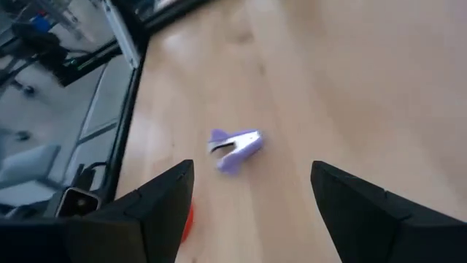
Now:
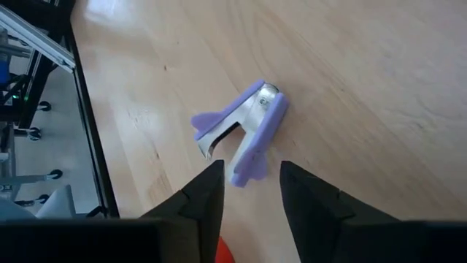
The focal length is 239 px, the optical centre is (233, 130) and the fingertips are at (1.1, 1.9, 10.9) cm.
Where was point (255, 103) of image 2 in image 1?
[247, 137]
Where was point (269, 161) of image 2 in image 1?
[241, 168]
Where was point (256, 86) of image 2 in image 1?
[252, 130]
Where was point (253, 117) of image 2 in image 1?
[242, 143]
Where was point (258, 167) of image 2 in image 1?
[234, 168]
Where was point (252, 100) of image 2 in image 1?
[246, 135]
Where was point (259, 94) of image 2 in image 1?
[251, 134]
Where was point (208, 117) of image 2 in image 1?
[221, 133]
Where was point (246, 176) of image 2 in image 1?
[227, 168]
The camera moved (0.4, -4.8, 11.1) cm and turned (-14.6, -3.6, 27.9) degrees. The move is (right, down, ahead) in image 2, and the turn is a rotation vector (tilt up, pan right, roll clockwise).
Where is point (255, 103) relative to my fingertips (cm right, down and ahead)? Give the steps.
Match in image 1: (247, 137)
Lens distortion: small
With the camera's turn undone = (247, 137) rotated by (14.6, 3.6, -27.9) degrees = (249, 66)
Disparity in y = 66 - 103 = -37 px
Pixels from centre = 66 - 130 = -64 px
Depth = (focal length × move down - pixels from centre × move ahead) / disparity = (239 × (-4.8) - (-64) × 11.1) / (-37) = (-1147.2 - (-710.4)) / (-37) = -436.8 / (-37) = 11.8 cm
Right of the camera = (x - centre x) × depth / focal length = (255 - 233) × 11.8 / 239 = 1.1 cm
Down from the camera = (y - centre y) × depth / focal length = (103 - 130) × 11.8 / 239 = -1.3 cm
From the fingertips = (right, down, depth) - fingertips = (1.1, -1.3, 11.8) - (1.1, 1.9, 10.9) = (0.0, -3.2, 0.9) cm
Between the fingers? no
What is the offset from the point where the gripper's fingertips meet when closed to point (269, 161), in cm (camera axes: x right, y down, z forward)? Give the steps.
Match in image 1: (241, 168)
Lens distortion: small
With the camera's turn undone = (241, 168) rotated by (14.6, 3.6, -27.9) degrees = (258, 97)
Disparity in y = 97 - 161 = -64 px
Pixels from centre = 97 - 130 = -33 px
Depth = (focal length × move down - pixels from centre × move ahead) / disparity = (239 × (-4.8) - (-33) × 11.1) / (-64) = (-1147.2 - (-366.3)) / (-64) = -780.9 / (-64) = 12.2 cm
Right of the camera = (x - centre x) × depth / focal length = (269 - 233) × 12.2 / 239 = 1.8 cm
Down from the camera = (y - centre y) × depth / focal length = (161 - 130) × 12.2 / 239 = 1.6 cm
From the fingertips = (right, down, depth) - fingertips = (1.8, 1.6, 12.2) - (1.1, 1.9, 10.9) = (0.7, -0.3, 1.3) cm
Between the fingers? maybe
